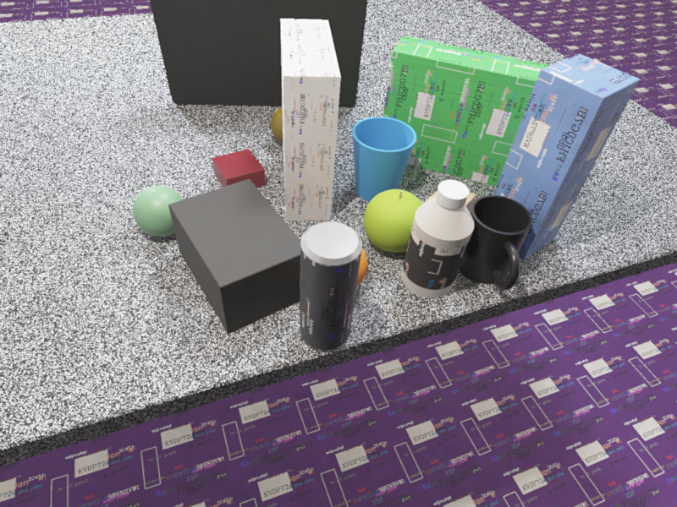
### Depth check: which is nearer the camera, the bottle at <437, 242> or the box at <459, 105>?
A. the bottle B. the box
A

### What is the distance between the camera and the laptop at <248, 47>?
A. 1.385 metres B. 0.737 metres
B

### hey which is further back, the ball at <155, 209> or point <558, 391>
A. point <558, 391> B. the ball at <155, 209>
A

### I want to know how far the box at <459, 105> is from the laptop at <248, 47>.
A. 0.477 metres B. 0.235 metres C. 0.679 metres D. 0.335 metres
D

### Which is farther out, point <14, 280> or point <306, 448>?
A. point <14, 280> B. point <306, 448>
B

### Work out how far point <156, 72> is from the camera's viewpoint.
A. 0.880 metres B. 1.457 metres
A

